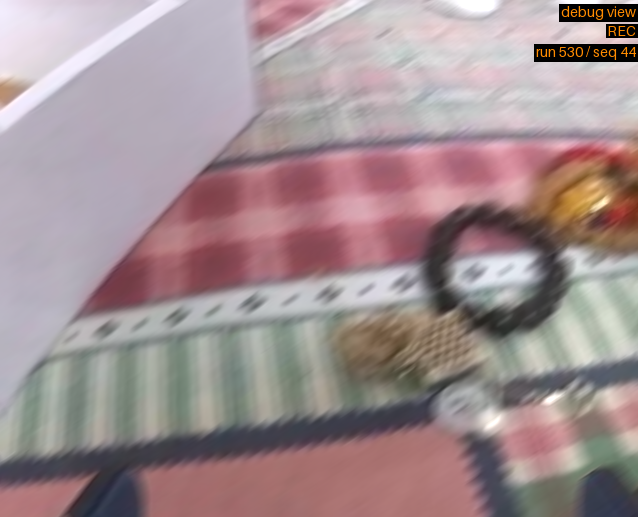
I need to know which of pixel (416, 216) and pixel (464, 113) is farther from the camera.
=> Pixel (464, 113).
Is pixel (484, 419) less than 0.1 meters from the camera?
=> No.
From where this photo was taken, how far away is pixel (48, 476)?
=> 0.181 meters.
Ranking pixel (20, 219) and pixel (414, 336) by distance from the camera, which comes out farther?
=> Pixel (414, 336).
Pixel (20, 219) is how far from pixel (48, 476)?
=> 0.097 meters.
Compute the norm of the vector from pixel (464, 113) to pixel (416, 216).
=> 0.105 meters.
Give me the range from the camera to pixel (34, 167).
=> 0.186 meters.
